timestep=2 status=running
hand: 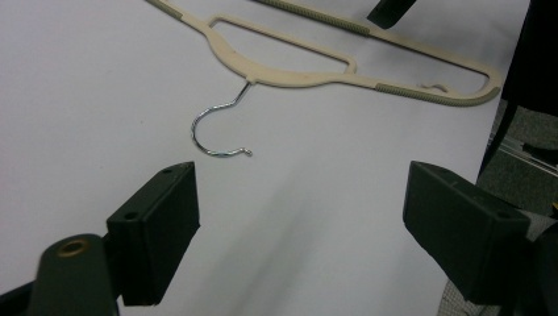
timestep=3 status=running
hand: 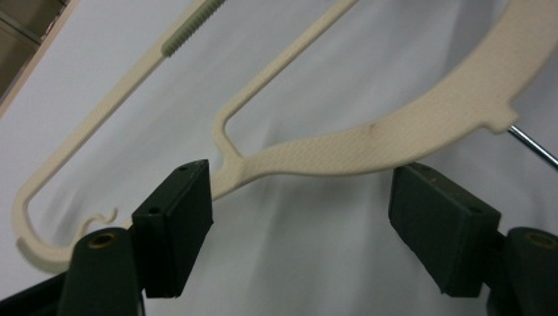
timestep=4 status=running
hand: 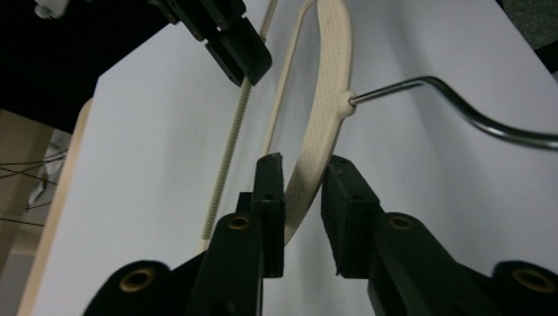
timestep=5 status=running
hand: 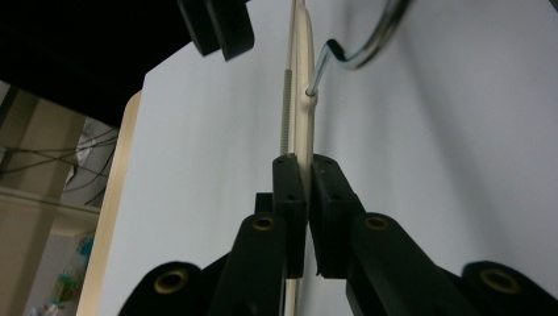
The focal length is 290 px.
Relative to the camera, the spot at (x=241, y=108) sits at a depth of 33.3 cm.
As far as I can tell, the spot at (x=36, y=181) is 129.3 cm from the camera.
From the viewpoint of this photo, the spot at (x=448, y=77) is 21.2 cm away.
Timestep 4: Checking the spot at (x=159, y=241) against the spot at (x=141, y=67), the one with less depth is the spot at (x=159, y=241).
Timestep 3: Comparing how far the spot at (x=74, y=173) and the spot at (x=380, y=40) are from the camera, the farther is the spot at (x=74, y=173).
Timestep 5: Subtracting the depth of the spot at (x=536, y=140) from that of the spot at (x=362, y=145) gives 6.1 cm.
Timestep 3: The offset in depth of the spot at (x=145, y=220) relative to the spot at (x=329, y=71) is -8.0 cm.
